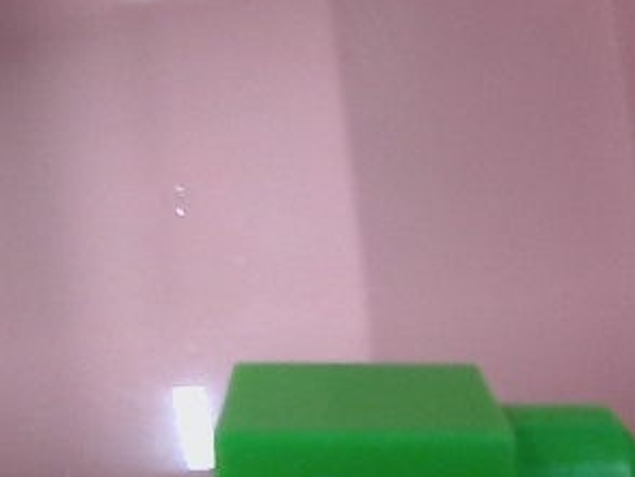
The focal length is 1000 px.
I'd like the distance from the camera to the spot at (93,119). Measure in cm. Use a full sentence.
The spot at (93,119) has a depth from the camera of 36.4 cm.
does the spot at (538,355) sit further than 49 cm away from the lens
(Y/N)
N
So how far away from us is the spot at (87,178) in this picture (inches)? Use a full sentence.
Looking through the camera, the spot at (87,178) is about 14.3 in away.
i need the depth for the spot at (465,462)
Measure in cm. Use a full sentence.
The depth of the spot at (465,462) is 12.3 cm.
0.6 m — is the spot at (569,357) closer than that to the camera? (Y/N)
Y
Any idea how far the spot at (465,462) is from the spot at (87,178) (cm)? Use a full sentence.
The spot at (87,178) lies at a distance from the spot at (465,462) of about 26.6 cm.
